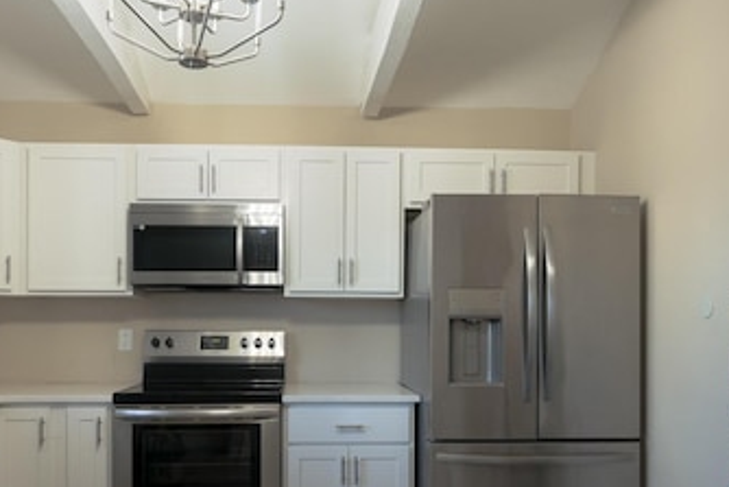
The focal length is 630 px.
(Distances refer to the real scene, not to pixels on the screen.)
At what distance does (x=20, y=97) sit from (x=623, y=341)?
11.1ft

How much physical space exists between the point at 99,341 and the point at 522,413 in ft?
7.62

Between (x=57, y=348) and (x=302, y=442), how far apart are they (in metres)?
1.59

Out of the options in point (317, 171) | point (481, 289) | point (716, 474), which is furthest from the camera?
point (317, 171)

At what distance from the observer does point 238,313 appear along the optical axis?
3533 millimetres

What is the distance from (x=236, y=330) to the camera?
3.49 meters

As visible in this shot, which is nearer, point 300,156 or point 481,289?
point 481,289

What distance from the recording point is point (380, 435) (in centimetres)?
290

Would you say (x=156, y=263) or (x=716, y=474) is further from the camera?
(x=156, y=263)

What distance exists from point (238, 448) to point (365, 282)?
1.08 metres

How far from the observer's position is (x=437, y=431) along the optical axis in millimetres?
2713

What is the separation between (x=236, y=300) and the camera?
11.6 ft

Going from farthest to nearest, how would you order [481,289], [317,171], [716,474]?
[317,171] > [481,289] > [716,474]

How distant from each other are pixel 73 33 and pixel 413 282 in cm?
209

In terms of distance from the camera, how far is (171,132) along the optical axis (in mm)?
3631

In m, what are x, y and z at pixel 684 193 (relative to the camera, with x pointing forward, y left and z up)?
(2.73, -1.30, 0.19)

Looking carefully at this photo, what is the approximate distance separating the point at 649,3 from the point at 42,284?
10.5 feet

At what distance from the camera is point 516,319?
9.14 ft

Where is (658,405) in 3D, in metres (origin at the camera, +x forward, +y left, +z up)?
(2.76, -1.28, -0.72)

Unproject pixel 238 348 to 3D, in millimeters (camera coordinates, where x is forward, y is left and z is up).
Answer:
(3409, 701, -589)

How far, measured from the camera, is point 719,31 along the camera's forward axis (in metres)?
2.60

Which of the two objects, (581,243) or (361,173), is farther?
(361,173)

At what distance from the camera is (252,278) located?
3.19m
